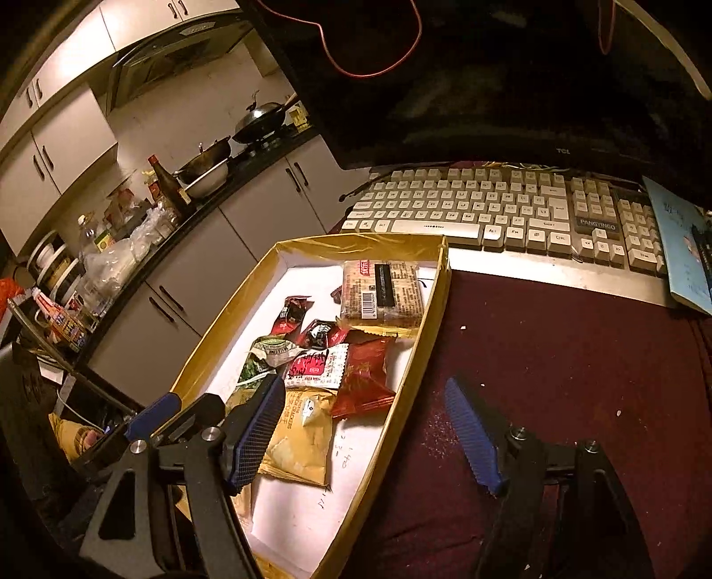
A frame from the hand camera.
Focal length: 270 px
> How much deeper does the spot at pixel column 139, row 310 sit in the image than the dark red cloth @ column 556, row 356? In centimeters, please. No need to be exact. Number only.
55
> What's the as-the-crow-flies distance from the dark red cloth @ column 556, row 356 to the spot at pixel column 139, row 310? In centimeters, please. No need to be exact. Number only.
108
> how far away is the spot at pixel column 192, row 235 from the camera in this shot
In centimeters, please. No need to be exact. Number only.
84
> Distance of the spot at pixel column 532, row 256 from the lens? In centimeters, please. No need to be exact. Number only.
24
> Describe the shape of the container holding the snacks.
Rectangular with raised edges
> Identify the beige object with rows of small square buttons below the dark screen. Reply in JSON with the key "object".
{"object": "keyboard"}
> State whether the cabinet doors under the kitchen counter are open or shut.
Shut
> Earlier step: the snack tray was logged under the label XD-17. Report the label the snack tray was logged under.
The snack tray was logged under the label XD-17.
